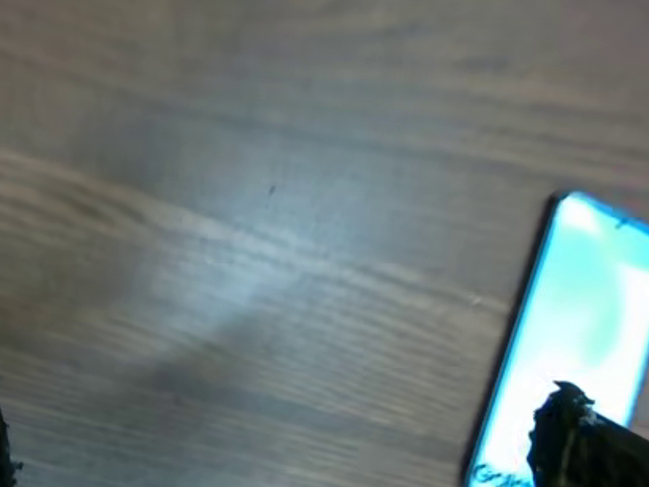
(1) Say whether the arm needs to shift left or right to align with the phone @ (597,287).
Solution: right
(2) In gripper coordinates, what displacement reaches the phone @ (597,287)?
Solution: 171 millimetres right; 57 millimetres down; 152 millimetres forward
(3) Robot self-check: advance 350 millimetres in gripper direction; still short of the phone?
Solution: nope
